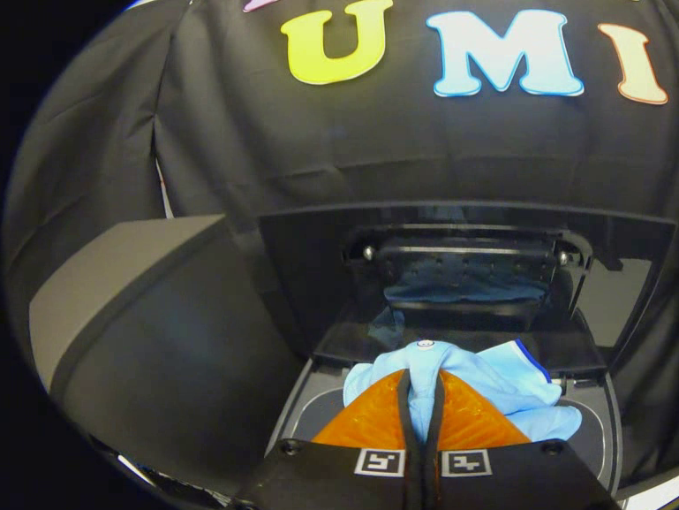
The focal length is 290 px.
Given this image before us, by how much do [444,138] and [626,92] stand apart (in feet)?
1.62

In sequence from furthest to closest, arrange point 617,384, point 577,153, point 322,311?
point 617,384
point 577,153
point 322,311

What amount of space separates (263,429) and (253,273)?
68.5 cm

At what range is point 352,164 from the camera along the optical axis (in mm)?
714

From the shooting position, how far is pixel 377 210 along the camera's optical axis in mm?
212

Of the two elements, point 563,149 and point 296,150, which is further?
point 296,150

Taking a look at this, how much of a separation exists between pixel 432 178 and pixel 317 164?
0.31 meters

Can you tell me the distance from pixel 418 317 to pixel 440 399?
0.529ft

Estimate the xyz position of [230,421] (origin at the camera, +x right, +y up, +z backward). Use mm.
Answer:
(-142, -206, -259)

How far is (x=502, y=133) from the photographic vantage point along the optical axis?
1.687 feet

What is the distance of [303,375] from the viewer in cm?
33.9

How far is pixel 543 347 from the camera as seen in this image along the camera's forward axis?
0.705 ft

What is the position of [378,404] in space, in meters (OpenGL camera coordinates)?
(0.011, -0.067, -0.100)

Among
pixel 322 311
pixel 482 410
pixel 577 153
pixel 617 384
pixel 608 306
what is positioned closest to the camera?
pixel 482 410

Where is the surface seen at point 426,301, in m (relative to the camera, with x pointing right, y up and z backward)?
(0.073, -0.047, -0.239)

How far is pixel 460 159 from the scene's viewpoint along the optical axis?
0.59m

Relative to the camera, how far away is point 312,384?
0.33 m

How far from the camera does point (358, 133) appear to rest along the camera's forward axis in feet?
2.20

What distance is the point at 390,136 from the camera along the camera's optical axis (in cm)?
64.4

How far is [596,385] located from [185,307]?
430 millimetres

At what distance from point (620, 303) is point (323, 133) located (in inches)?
29.22

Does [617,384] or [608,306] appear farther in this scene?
[617,384]

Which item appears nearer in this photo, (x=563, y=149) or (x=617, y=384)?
(x=563, y=149)
